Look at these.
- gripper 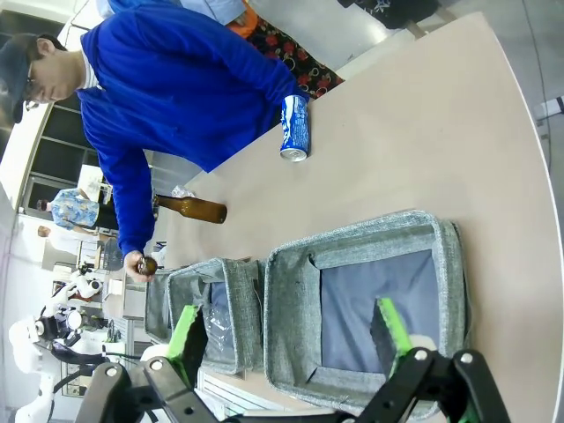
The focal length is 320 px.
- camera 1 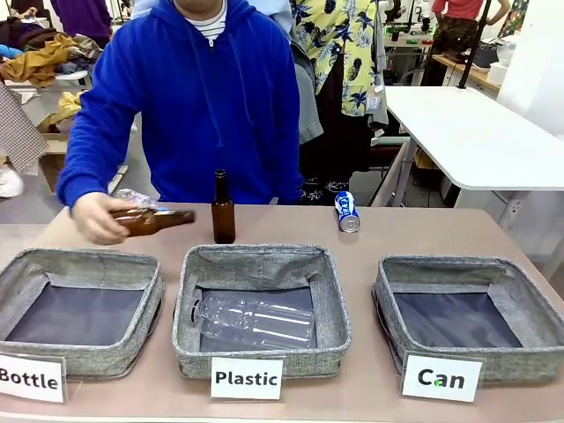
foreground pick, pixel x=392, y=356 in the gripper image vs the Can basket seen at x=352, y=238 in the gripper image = pixel x=392, y=356 in the gripper image
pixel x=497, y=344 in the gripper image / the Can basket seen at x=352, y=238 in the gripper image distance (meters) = 0.229
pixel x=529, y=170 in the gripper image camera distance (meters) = 0.282
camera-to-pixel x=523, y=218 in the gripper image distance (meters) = 0.283
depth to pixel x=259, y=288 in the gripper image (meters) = 0.597
